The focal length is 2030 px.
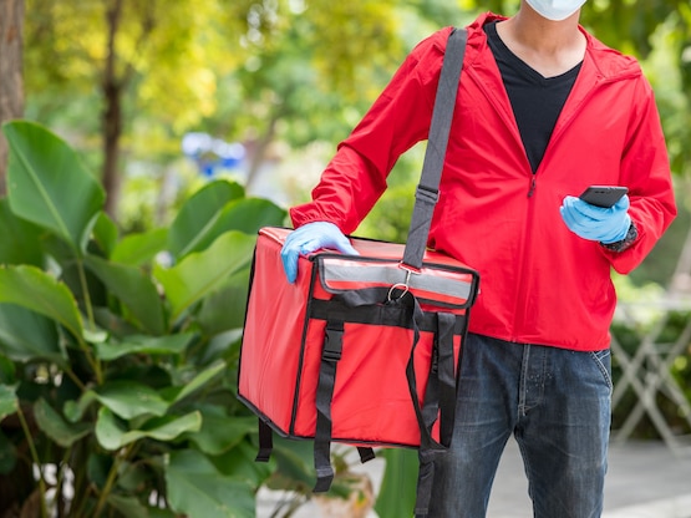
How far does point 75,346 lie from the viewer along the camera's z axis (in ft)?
22.5

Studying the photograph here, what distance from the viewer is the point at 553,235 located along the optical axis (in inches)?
157

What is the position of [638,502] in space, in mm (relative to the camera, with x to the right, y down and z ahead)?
(1613, 1342, 11215)

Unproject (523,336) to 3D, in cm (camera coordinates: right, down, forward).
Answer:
(35, 15, 400)

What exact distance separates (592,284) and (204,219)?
3543 millimetres

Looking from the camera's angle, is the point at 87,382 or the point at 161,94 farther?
the point at 161,94

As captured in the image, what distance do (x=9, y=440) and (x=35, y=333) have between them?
0.40 metres

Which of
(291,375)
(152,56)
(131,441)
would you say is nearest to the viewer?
(291,375)

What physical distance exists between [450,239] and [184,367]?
3.07 metres

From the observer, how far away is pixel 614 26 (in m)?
12.2

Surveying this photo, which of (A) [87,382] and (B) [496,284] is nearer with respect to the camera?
(B) [496,284]

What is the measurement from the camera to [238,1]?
1925 centimetres

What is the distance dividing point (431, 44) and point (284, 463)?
3166 mm

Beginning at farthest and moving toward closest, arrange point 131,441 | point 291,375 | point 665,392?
point 665,392, point 131,441, point 291,375

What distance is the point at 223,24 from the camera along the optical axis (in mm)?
20275

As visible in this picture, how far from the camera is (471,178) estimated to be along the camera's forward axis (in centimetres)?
405

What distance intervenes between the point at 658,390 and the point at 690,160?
6.75ft

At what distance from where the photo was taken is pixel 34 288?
6.23 metres

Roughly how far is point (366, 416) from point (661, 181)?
0.81 metres

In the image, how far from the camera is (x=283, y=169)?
5827 cm

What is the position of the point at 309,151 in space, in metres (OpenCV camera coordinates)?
(-0.82, -2.44, 46.11)

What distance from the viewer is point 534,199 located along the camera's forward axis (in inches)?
157

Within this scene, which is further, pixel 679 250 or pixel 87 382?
pixel 679 250
